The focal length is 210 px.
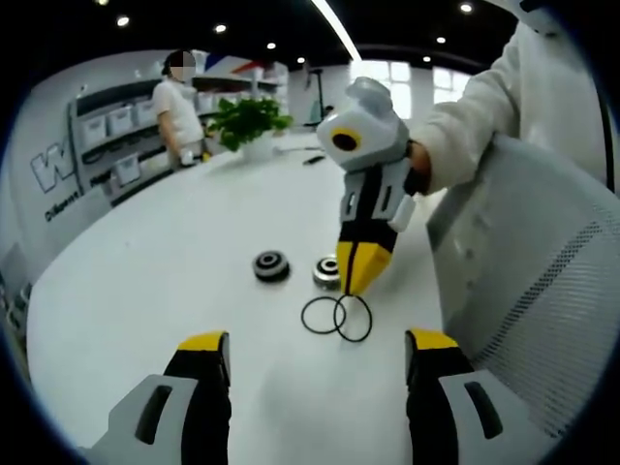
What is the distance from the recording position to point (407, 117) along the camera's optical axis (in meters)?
3.743

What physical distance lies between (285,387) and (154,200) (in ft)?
2.514

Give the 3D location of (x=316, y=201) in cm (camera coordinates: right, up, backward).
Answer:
(0.4, 7.2, -41.0)

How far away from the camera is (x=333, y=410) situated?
11.2cm

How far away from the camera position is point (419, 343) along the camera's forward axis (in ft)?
0.274

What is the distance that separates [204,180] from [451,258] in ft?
2.537

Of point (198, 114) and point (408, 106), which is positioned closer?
point (198, 114)

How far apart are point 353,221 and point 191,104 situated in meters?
1.550

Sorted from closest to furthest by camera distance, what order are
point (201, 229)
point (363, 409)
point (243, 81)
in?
point (363, 409) → point (201, 229) → point (243, 81)

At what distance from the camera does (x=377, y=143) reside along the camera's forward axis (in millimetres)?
160

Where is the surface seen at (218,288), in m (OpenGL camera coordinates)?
(-0.117, -0.062, -0.226)

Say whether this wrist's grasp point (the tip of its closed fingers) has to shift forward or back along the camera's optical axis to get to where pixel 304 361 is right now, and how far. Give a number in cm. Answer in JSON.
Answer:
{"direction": "forward", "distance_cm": 3.4}

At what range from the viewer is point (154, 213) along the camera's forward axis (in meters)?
0.461

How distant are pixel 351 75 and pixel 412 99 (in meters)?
1.513

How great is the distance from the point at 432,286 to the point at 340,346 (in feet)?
0.419

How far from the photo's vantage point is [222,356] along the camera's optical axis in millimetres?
78

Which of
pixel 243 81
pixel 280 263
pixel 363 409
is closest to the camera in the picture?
pixel 363 409

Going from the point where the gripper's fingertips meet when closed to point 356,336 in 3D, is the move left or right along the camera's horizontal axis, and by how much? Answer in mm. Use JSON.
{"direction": "right", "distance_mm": 35}

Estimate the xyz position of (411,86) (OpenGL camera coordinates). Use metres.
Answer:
(2.206, 3.435, -3.352)

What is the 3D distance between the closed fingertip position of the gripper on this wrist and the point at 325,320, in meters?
0.073

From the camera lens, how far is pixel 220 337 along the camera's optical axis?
9.2cm

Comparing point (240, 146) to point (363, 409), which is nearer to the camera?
point (363, 409)

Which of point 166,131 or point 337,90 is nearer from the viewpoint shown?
point 166,131

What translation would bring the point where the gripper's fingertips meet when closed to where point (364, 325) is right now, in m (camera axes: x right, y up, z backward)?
(0.044, -0.024, -0.061)

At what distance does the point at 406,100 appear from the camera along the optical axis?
139.72 inches

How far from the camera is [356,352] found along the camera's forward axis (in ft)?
0.506
